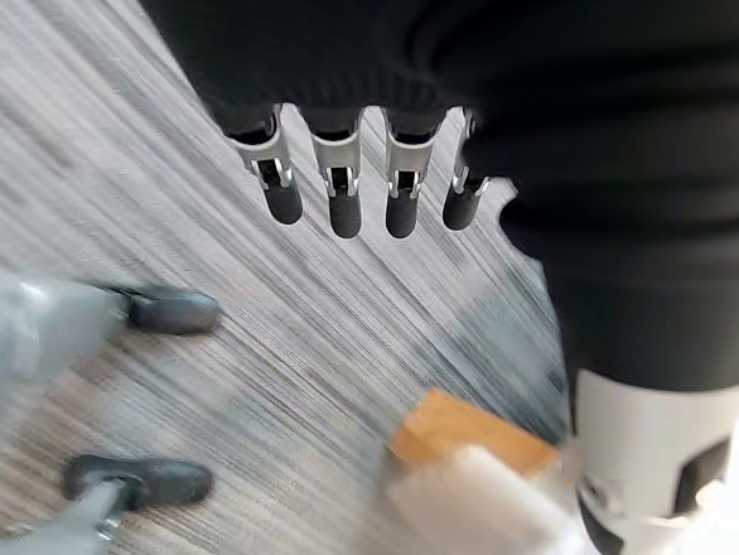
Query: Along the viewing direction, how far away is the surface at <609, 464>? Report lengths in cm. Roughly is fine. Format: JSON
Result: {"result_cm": 8}
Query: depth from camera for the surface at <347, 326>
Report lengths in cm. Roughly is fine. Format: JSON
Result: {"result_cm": 61}
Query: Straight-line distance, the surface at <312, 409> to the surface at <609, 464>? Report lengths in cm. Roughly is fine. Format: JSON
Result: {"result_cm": 56}
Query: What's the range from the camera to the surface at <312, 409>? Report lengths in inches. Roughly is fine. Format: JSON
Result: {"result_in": 23}
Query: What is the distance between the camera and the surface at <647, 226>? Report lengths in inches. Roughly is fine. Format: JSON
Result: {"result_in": 2}
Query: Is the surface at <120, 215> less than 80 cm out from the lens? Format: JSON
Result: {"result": true}
